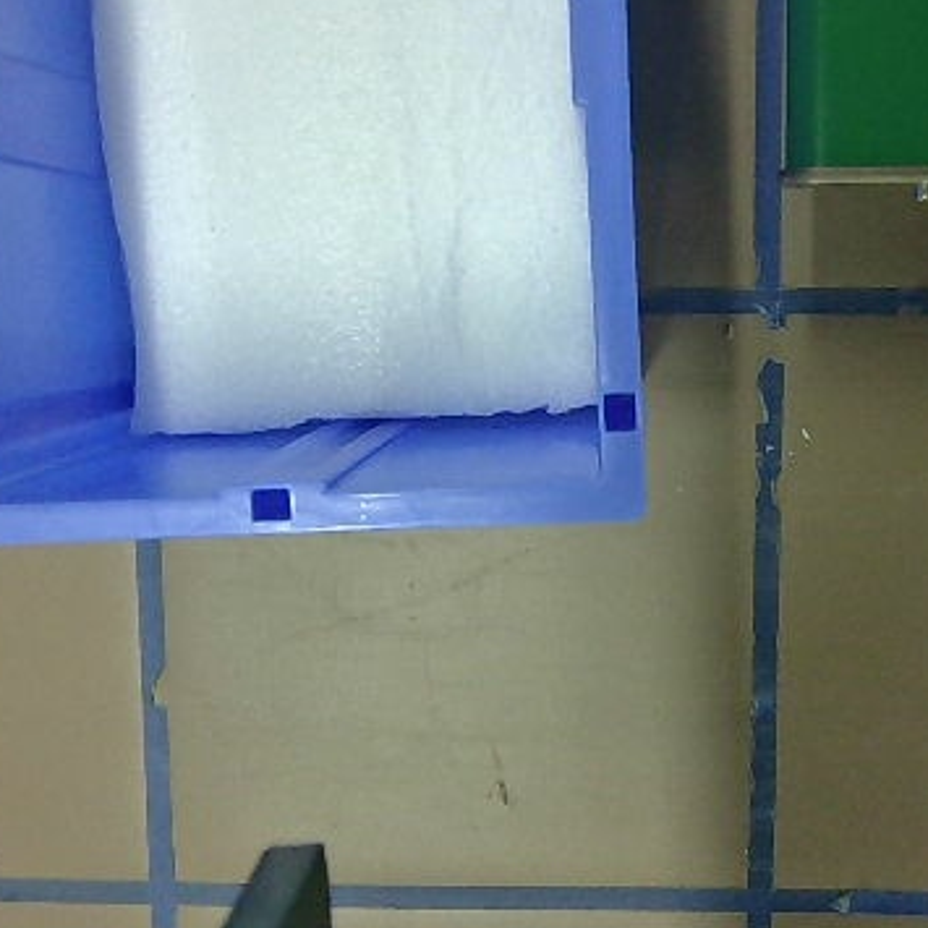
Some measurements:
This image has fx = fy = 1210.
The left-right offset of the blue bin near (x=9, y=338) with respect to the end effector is 0.188 metres to the left.
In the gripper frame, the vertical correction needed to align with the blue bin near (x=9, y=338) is 0.063 metres up.
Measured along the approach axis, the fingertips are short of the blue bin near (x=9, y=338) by 0.206 metres.
